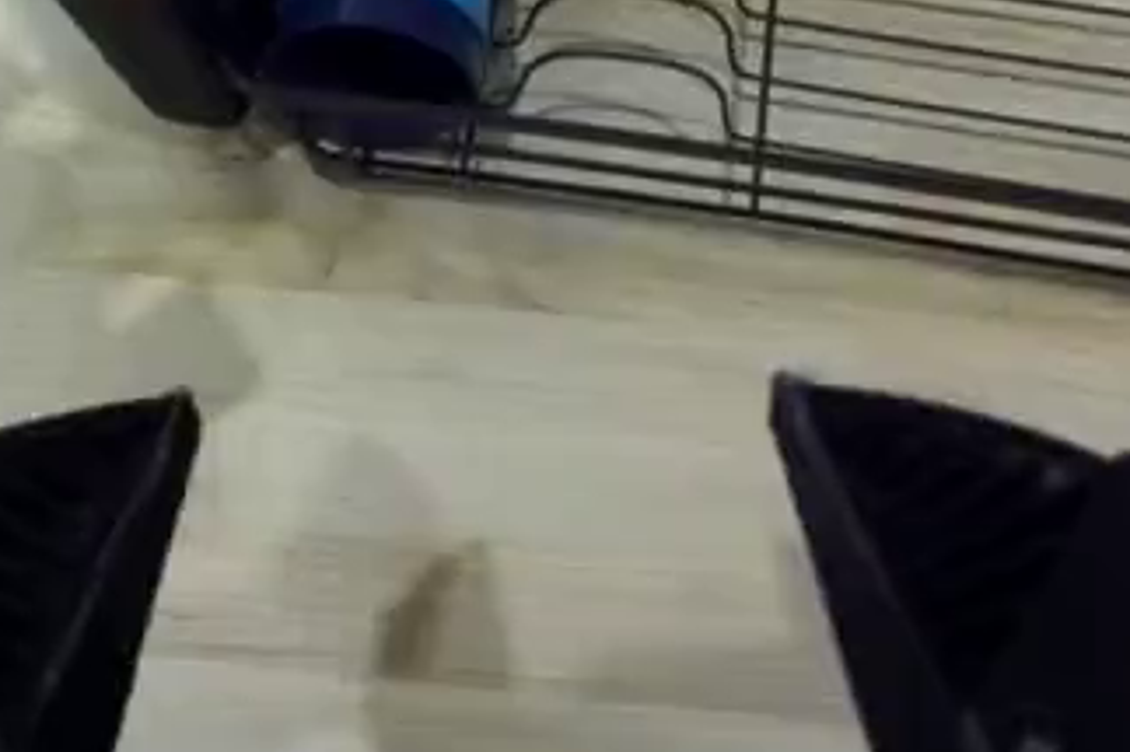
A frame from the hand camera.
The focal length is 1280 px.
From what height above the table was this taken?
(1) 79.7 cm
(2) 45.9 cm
(2)
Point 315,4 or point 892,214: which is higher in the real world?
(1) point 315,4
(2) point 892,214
(1)
